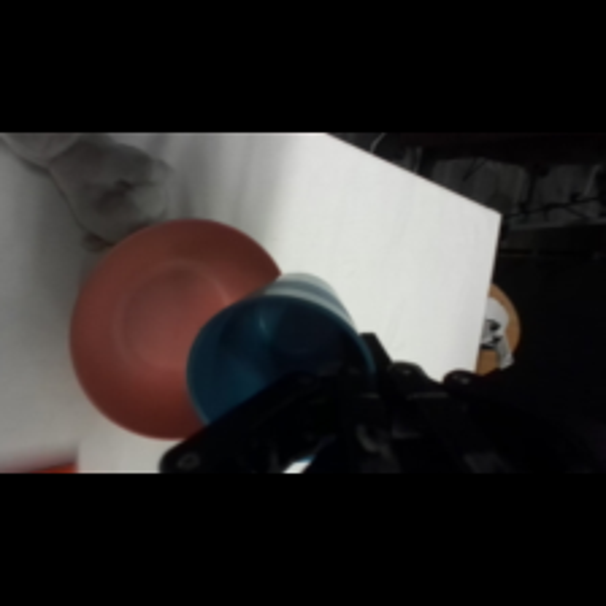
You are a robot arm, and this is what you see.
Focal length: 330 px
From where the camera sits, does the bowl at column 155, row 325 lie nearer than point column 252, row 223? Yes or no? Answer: yes
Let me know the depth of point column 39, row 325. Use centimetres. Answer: 24.9 centimetres
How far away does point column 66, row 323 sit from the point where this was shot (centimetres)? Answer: 25.8 centimetres
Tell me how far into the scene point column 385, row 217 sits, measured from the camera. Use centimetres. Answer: 46.0 centimetres
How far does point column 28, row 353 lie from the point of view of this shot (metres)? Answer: 0.247 metres
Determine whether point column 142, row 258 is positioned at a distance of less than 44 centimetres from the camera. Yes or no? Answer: yes
